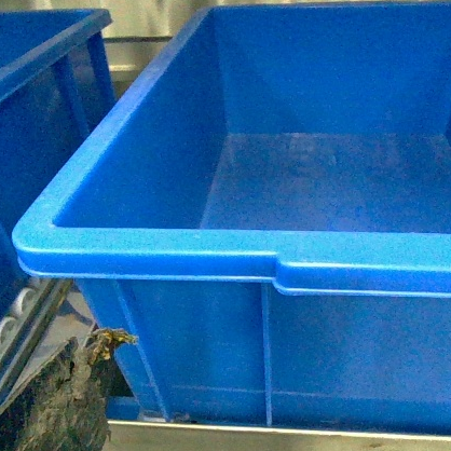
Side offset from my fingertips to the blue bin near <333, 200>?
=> right by 74 millimetres
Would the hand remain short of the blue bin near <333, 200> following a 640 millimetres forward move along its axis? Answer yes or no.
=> no
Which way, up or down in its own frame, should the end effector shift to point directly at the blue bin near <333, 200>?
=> down
